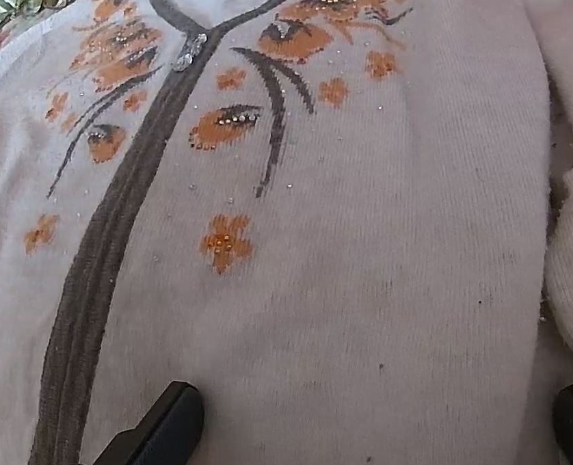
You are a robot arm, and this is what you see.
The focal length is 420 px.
[request] How far is it from the pale pink cardigan at (360, 273) over to the surface at (295, 268)? Report lengths in centimeters.
[reply] 1.6 centimetres
[request] Judging from the image, how far is the surface at (304, 372) from the surface at (217, 10)?
[A] 42.7 centimetres
[B] 85.3 centimetres
[C] 21.3 centimetres
[reply] C
[request] Seen from the camera, which is farther off, the surface at (295, 268) or the surface at (331, 413)?
[A] the surface at (331, 413)
[B] the surface at (295, 268)
[reply] B
[request] Say how far the surface at (331, 413) is from the surface at (82, 50).
[A] 25.8 centimetres
[B] 255.4 centimetres
[C] 119.0 centimetres
[D] 55.4 centimetres
[reply] A
[request] Report the depth value at the pale pink cardigan at (360, 273).
[A] 4.0 centimetres
[B] 6.3 centimetres
[C] 10.0 centimetres
[D] 2.5 centimetres
[reply] C
[request] Report the depth value at the surface at (430, 433).
[A] 4.1 centimetres
[B] 7.5 centimetres
[reply] B
